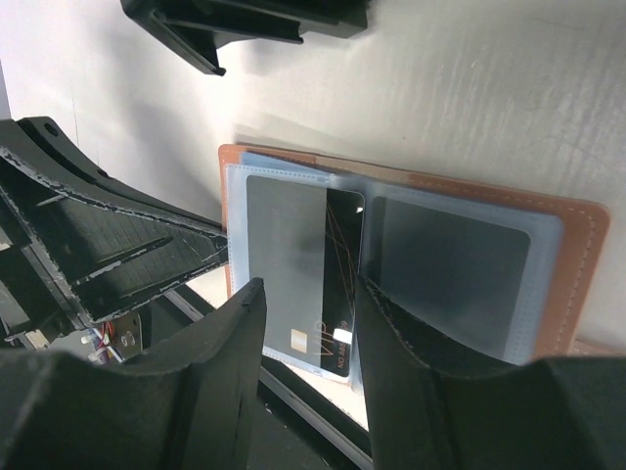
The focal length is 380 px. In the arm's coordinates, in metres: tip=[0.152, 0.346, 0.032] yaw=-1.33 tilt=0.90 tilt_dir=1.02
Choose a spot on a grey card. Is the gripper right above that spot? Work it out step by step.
Grey card: at (284, 245)
Going straight down, the gripper lands at: (326, 278)
Gap right in the image ≈ -0.026 m
Gap up in the image ≈ 0.009 m
Image right, in the arm's axes = (cos(yaw), sin(yaw)) = (cos(-1.33), sin(-1.33)) = (0.238, -0.971)
Image up, in the arm's axes = (-sin(yaw), cos(yaw)) = (0.971, 0.238)
Move = gap right × image right + gap up × image up = -0.026 × (0.238, -0.971) + 0.009 × (0.971, 0.238) = (0.003, 0.027) m
New position = tip + move = (0.152, 0.346) + (0.003, 0.027) = (0.155, 0.373) m
Length of the move = √(0.003² + 0.027²) = 0.027 m
Lined up (within 0.02 m)? 0.027 ≥ 0.02, so no
